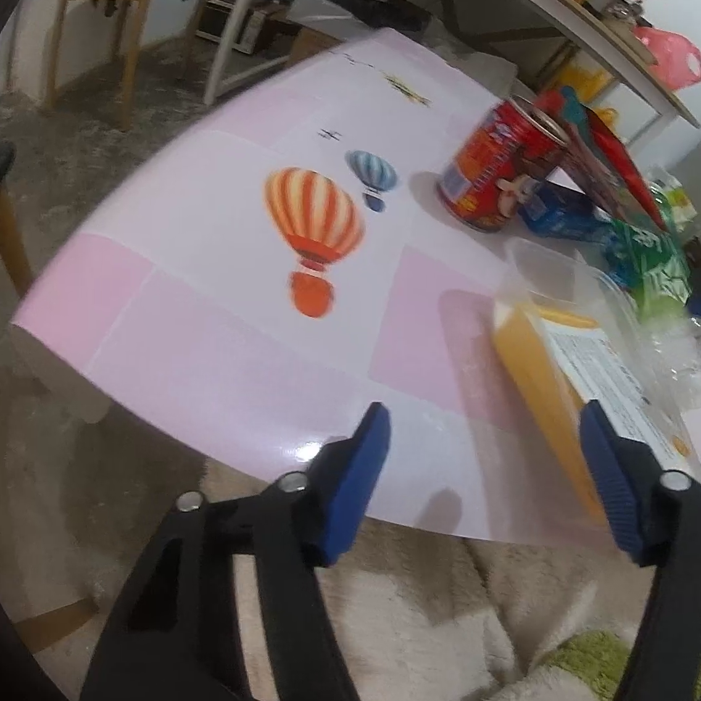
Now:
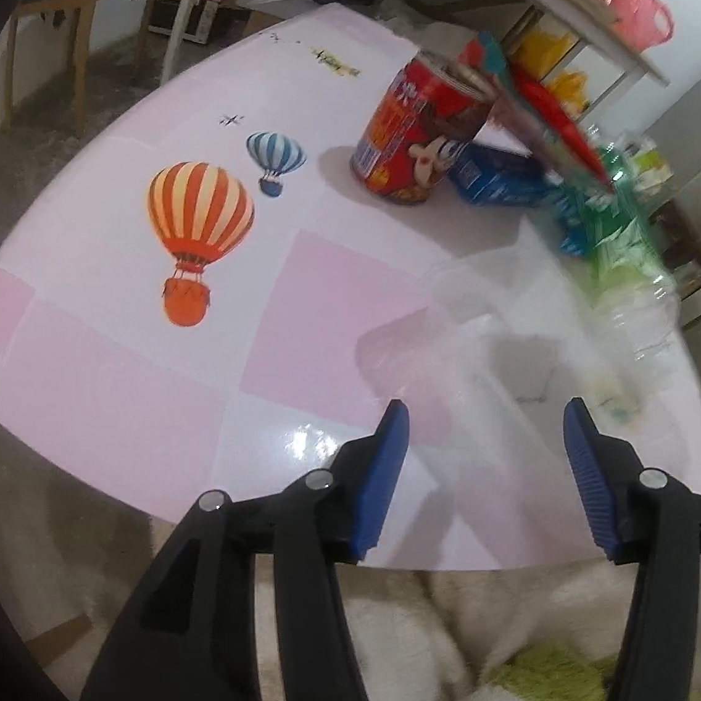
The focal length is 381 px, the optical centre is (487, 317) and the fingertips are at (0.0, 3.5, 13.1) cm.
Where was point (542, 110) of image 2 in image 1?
[611, 158]
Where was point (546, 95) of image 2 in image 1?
[614, 144]
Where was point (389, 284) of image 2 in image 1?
[481, 298]
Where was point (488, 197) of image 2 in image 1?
[550, 229]
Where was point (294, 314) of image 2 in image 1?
[408, 316]
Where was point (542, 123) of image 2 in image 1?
[611, 169]
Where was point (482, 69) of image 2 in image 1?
[561, 117]
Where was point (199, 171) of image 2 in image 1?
[310, 179]
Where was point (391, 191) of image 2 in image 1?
[476, 217]
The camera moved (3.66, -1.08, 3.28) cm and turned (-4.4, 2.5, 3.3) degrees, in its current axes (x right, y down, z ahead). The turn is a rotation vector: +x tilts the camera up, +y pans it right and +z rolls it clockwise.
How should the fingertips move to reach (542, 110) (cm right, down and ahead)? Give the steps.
In image 1: (611, 158)
Lens distortion: too large to triangulate
Estimated depth: about 19.8 cm
Right of the camera: about 3.2 cm
Down from the camera: about -12.1 cm
From the fingertips = (right, down, depth) - fingertips = (3.2, -12.1, 19.8) - (0.0, 3.5, 13.1) = (3.2, -15.6, 6.7) cm
Between the fingers? no
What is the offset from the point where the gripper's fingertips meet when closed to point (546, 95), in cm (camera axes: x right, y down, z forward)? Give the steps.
In image 1: (614, 144)
Lens distortion: too large to triangulate
Estimated depth: about 19.5 cm
Right of the camera: about 3.4 cm
Down from the camera: about -13.0 cm
From the fingertips = (right, down, depth) - fingertips = (3.4, -13.0, 19.5) - (0.0, 3.5, 13.1) = (3.4, -16.5, 6.4) cm
Between the fingers? no
